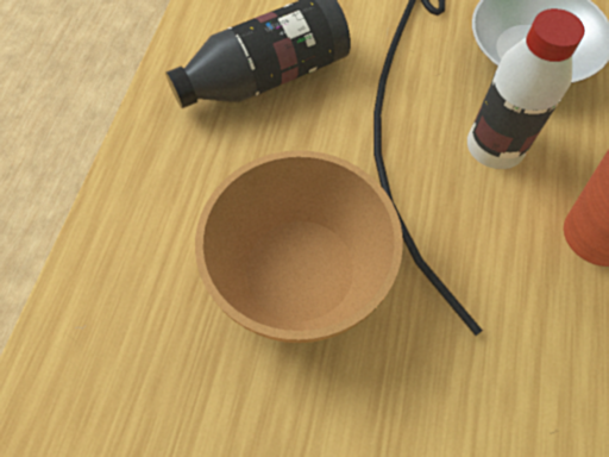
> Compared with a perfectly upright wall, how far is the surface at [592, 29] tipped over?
roughly 44°
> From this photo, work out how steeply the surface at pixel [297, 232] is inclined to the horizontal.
roughly 0°
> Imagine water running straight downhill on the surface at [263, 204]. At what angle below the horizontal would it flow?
roughly 63°
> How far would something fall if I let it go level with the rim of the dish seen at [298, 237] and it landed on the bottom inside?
roughly 0.053 metres
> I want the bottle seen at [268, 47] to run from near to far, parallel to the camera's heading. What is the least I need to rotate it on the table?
roughly 63°
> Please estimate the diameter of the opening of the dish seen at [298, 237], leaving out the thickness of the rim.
roughly 0.117 metres
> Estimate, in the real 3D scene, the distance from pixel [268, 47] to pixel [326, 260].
roughly 0.166 metres
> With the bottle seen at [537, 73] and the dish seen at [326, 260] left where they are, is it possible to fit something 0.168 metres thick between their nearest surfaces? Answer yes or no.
no
